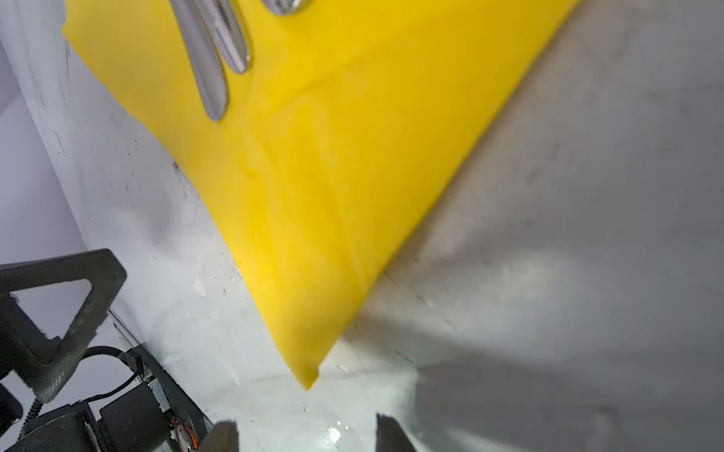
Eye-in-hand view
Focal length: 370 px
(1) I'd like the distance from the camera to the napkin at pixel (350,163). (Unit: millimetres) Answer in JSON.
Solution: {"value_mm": 75}
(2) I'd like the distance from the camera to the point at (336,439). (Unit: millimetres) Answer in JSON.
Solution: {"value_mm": 134}
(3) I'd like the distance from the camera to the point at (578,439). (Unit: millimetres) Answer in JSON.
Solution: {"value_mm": 70}
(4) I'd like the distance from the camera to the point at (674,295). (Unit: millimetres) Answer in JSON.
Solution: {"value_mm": 54}
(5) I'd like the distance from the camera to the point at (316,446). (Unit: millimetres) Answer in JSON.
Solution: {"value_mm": 149}
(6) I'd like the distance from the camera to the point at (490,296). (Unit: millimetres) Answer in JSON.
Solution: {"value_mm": 71}
